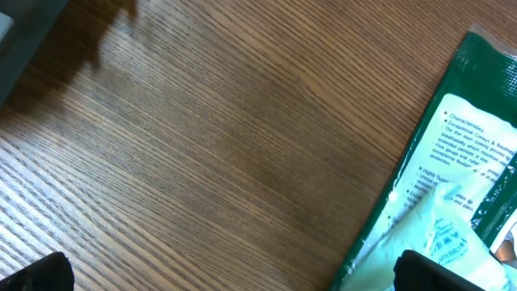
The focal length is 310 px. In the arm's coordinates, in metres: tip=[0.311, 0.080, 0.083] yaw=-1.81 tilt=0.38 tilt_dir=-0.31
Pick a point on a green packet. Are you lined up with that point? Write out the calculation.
Green packet: pixel (478, 132)
Spot straight below the gripper: (230, 203)
Error right in the image ~ 0.144 m
Error up in the image ~ 0.044 m
Image right, in the arm's axes = (cos(yaw), sin(yaw)) = (cos(-1.81), sin(-1.81)) = (-0.237, -0.972)
Image up, in the arm's axes = (-sin(yaw), cos(yaw)) = (0.972, -0.237)
Move = error right * image right + error up * image up = 0.144 * (-0.237, -0.972) + 0.044 * (0.972, -0.237) = (0.009, -0.150) m
Target = tip + move = (0.311, 0.080) + (0.009, -0.150) = (0.320, -0.070) m
Length of the move = sqrt(0.009**2 + (-0.150)**2) = 0.150 m
Lined up (within 0.02 m)? 0.150 >= 0.02, so no
